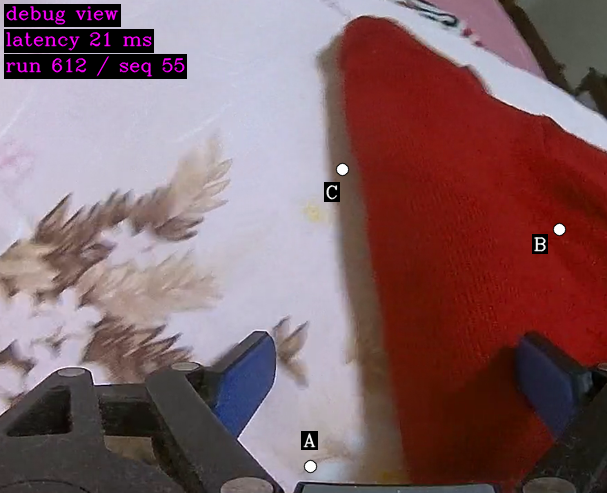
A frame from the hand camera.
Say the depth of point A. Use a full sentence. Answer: The camera is separated from point A by 5.8in.
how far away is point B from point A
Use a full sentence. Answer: Point B lies at a distance from point A of about 5.7in.
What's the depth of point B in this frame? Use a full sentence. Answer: From the viewpoint of this photo, point B is 8.2in away.
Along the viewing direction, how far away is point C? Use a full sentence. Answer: From the look of it, point C is 8.7in from the camera.
